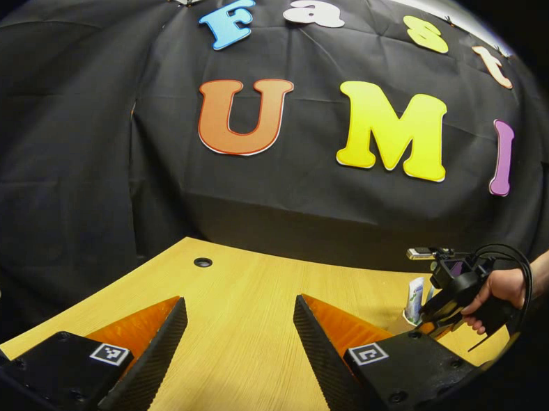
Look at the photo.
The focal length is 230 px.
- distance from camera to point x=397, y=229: 609 millimetres.
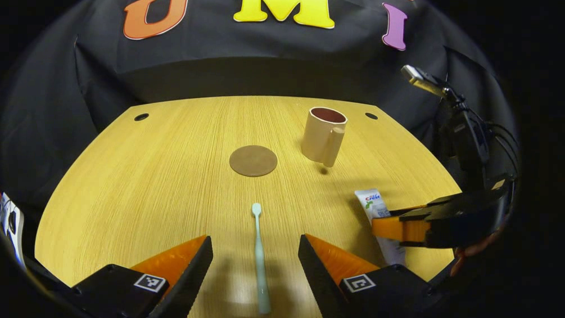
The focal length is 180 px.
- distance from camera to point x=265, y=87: 643 millimetres.
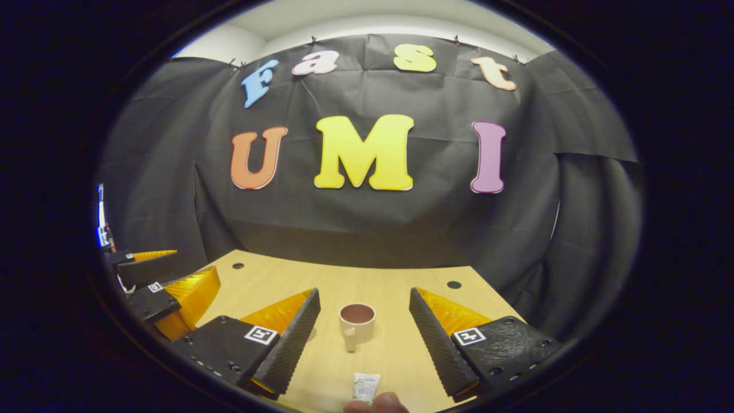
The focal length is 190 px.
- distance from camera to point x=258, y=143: 625 millimetres.
